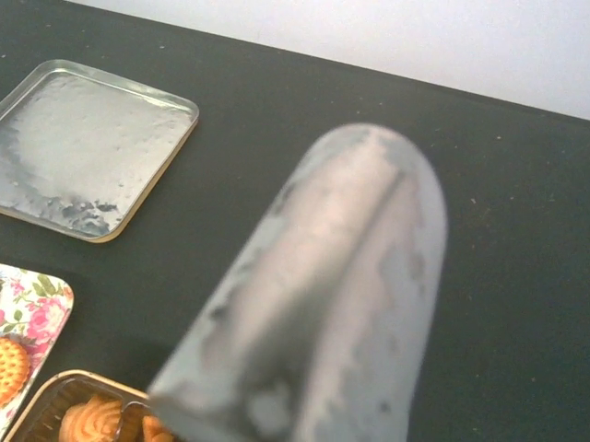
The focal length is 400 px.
Query: between the surface at (x=243, y=36) and the surface at (x=25, y=170) which is further from camera
Result: surface at (x=243, y=36)
Query: I want to know how far the surface at (x=548, y=388) is from the camera. Answer in centimeters. Number only.
Result: 30.1
Query: Given the surface at (x=511, y=117) and the surface at (x=104, y=156), return the one closer to the camera.
Result: surface at (x=104, y=156)
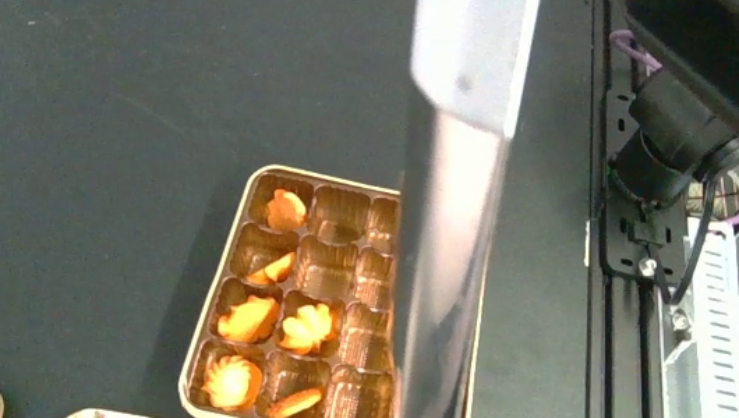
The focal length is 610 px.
Query: between the surface at (x=27, y=333) and the surface at (x=297, y=38) which is further from camera
Result: surface at (x=297, y=38)
Query: I want to know how far the surface at (x=332, y=102) is from the camera. Answer in centimeters. Number only.
Result: 55.6
Query: Given the surface at (x=297, y=389) and the surface at (x=679, y=316), return the one closer to the camera.
Result: surface at (x=297, y=389)
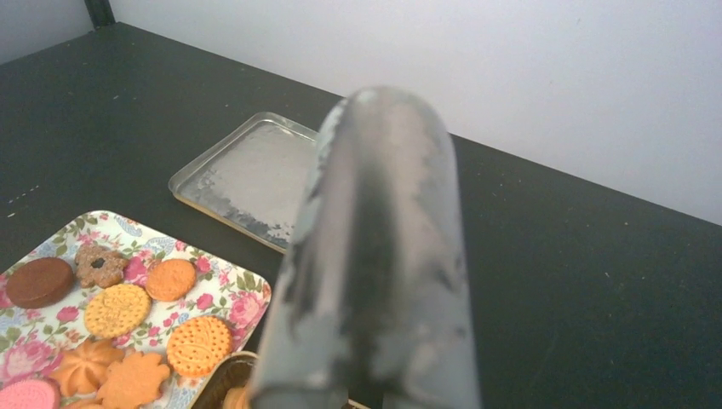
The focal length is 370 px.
Query: between the surface at (x=253, y=68) and the surface at (x=673, y=152) which is further from camera
Result: surface at (x=253, y=68)
Query: I want to know how far the surface at (x=627, y=127) is from the camera. Answer in centimeters. Number only.
Result: 48.1
